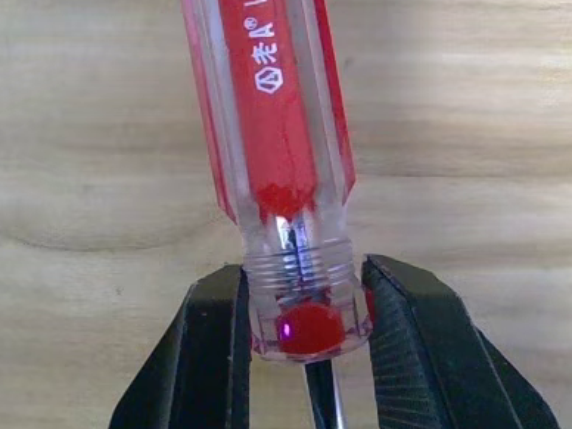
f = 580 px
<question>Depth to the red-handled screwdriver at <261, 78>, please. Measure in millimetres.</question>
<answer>That's 91 mm.</answer>
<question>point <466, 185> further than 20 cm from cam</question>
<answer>No.</answer>
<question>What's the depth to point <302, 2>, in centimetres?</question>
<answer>About 9.3 cm.</answer>
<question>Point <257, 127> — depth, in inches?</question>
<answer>The camera is 3.6 in from point <257, 127>.</answer>
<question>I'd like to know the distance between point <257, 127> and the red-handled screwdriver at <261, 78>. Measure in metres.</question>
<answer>About 0.008 m apart.</answer>
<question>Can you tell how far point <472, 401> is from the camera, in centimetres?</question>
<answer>6.6 cm.</answer>
